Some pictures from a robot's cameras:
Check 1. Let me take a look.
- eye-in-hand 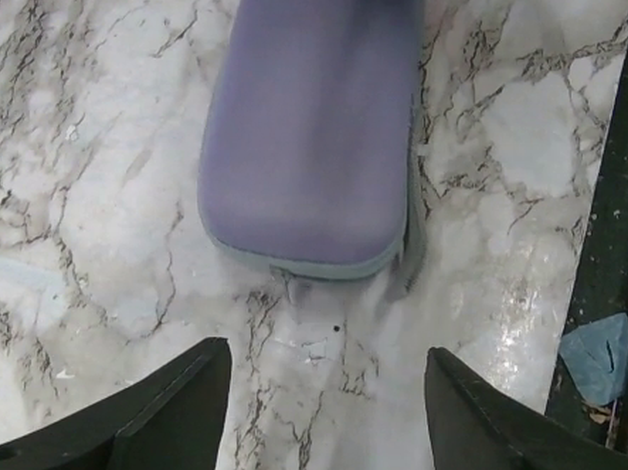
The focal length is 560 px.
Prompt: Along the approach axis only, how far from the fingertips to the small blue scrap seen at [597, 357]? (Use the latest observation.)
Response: 3.6 centimeters

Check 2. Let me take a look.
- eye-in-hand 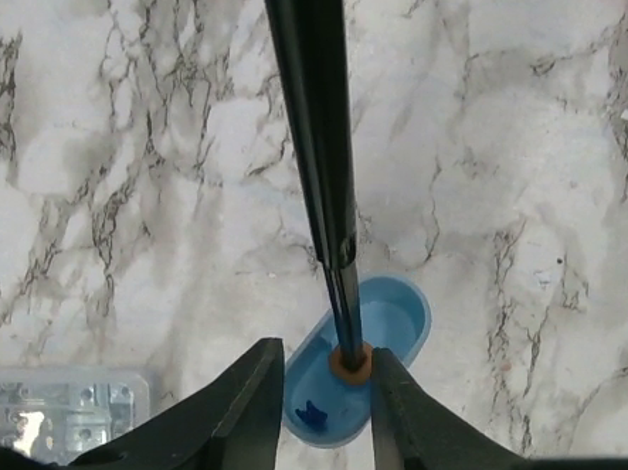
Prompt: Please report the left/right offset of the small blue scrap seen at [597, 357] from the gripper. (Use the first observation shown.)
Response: 10.3 centimeters to the right

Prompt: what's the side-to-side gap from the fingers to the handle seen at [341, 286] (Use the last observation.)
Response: 0.5 centimeters to the right

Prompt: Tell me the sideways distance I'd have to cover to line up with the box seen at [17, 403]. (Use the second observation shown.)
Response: 15.9 centimeters to the left

